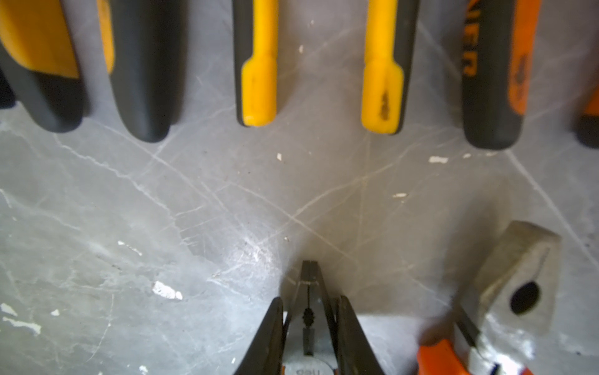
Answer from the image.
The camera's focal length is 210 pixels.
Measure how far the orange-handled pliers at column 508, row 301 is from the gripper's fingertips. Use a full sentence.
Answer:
The distance from the fingertips to the orange-handled pliers at column 508, row 301 is 0.073 m.
